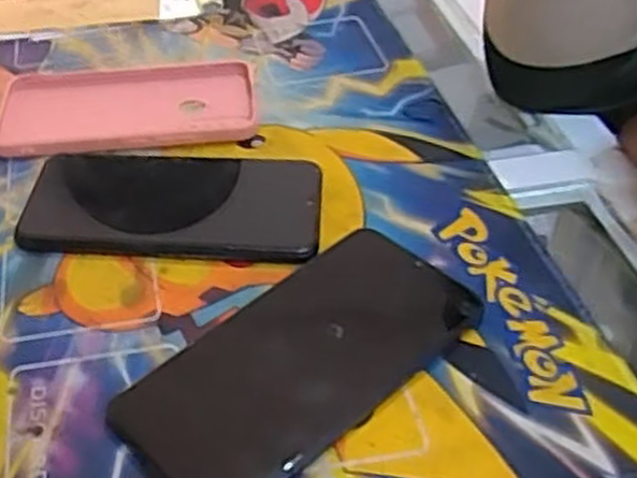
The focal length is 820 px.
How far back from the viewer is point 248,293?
390 millimetres

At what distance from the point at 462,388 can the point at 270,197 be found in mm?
142

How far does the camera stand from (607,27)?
438 mm

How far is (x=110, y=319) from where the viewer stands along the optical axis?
1.247 ft

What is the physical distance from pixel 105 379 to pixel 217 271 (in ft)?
0.264

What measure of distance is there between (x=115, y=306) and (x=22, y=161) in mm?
134

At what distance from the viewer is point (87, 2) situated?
608mm

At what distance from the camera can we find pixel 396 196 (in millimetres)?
453

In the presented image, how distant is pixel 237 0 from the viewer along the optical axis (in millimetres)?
608

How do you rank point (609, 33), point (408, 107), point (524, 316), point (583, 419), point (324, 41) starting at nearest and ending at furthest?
point (583, 419) < point (524, 316) < point (609, 33) < point (408, 107) < point (324, 41)

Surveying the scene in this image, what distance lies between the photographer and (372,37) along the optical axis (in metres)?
0.576

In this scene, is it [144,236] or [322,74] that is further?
[322,74]

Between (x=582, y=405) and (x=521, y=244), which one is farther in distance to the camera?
(x=521, y=244)

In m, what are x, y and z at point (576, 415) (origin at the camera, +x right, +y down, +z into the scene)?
(0.100, 0.070, 0.353)

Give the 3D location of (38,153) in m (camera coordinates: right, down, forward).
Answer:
(-0.166, -0.051, 0.464)

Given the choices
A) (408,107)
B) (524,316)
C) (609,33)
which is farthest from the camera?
(408,107)

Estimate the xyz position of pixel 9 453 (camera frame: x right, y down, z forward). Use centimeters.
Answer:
(-12.8, 8.9, 32.5)

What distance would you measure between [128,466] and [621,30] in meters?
0.321

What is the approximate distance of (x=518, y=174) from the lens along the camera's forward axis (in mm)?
473

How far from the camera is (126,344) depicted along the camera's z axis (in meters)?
0.369

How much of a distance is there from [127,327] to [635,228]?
25.8 cm

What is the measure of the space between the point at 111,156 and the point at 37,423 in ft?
0.584

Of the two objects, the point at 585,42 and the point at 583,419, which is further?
the point at 585,42
